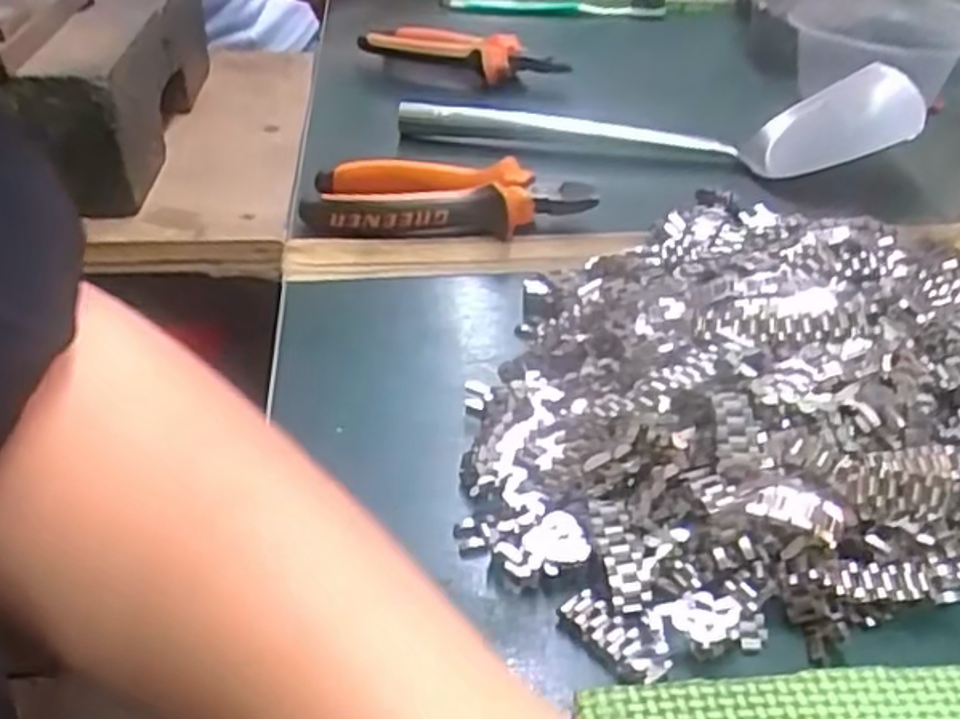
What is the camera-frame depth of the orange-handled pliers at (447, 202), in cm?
49.1
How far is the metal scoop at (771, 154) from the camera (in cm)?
57.2
